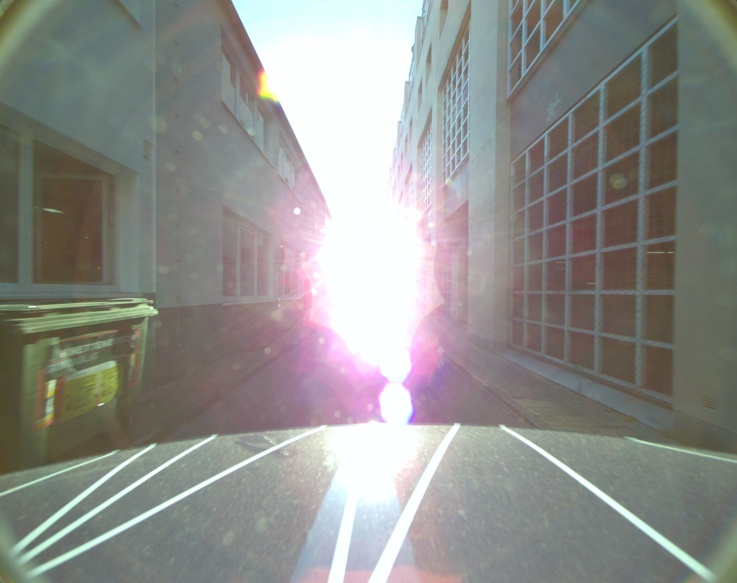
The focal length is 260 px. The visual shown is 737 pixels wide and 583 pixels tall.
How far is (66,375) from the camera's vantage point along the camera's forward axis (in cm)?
194

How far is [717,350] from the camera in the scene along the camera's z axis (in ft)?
7.18

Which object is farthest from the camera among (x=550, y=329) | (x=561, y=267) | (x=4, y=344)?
(x=550, y=329)

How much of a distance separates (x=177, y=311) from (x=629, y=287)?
6412 mm

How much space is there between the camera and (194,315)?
4509 millimetres

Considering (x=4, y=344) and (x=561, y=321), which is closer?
(x=4, y=344)

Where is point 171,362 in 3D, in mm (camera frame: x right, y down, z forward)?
(-3025, 1041, 3950)

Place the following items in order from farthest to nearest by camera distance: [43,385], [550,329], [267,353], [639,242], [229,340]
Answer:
[267,353] > [229,340] > [550,329] > [639,242] > [43,385]

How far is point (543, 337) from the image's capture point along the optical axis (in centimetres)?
483

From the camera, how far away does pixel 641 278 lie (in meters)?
3.13

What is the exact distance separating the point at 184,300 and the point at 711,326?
20.9 ft

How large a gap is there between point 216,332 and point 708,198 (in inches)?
270

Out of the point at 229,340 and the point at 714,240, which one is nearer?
the point at 714,240

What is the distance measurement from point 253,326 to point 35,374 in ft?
17.0

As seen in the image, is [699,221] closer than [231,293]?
Yes

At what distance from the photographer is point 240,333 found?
6.15 m

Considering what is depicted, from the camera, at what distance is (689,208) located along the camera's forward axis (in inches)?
93.7

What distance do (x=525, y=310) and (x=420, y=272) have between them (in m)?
15.5

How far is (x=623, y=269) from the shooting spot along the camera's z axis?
3.41 meters

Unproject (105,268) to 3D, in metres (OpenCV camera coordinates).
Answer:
(-3.40, -0.33, 3.33)

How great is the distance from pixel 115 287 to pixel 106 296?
143mm

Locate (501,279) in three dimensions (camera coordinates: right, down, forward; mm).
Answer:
(3095, -348, 6099)

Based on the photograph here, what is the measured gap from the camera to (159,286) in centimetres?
379
